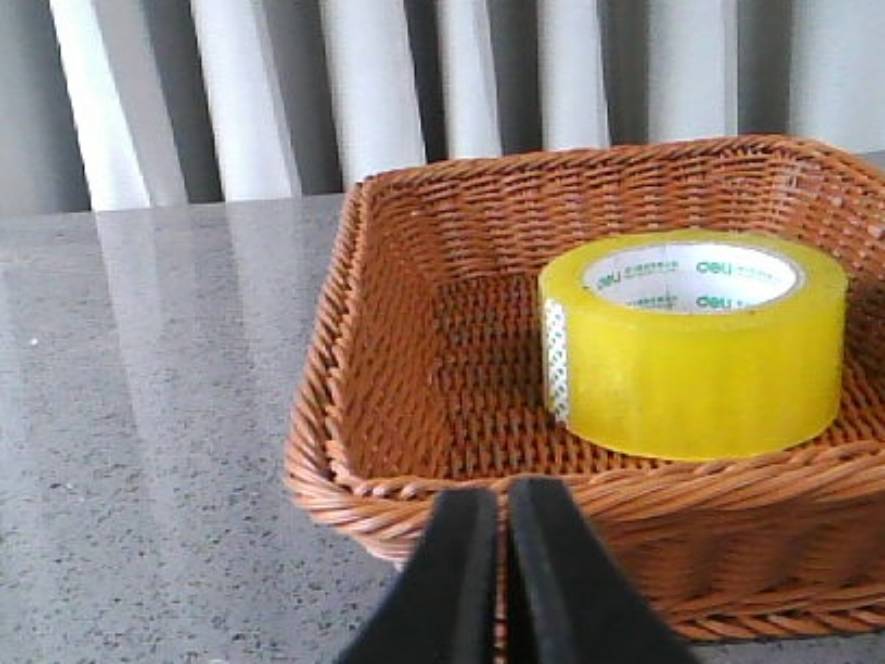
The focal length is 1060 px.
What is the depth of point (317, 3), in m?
0.74
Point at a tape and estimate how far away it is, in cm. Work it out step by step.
Pixel: (690, 341)
Edges: (545, 345), (840, 345)
Size in the image = 840 - 545 = 295 px
Actual size ≈ 10.1 cm
Distance = focal length × actual size / size in the image = 1060 × 10.1 / 295 = 36.3 cm
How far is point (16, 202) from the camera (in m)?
0.76
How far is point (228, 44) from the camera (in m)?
0.72
